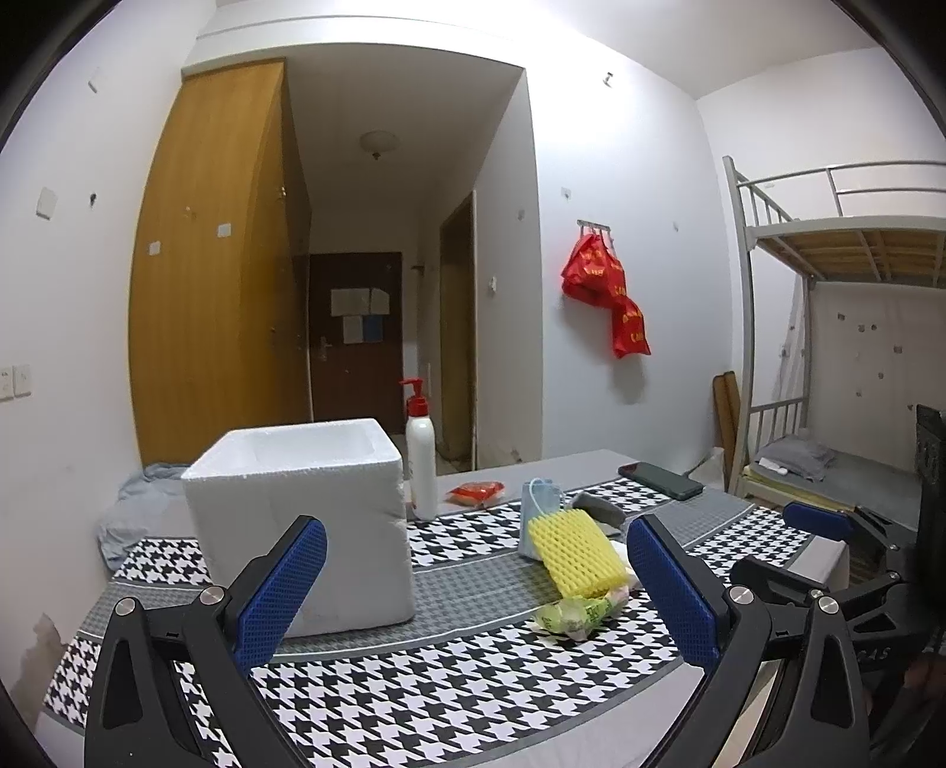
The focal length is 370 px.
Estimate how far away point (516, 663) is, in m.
0.241
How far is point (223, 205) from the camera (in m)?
1.074
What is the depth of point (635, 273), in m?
1.681
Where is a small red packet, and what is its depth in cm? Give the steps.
Location: (476, 492)
Edges: (448, 495), (502, 493)
Apparent size = sqrt((502 - 448)^2 + (495 - 493)^2) = 54 px
True size ≈ 8.5 cm
Depth = focal length * true size / apparent size = 370 * 8.5 / 54 = 58.2 cm
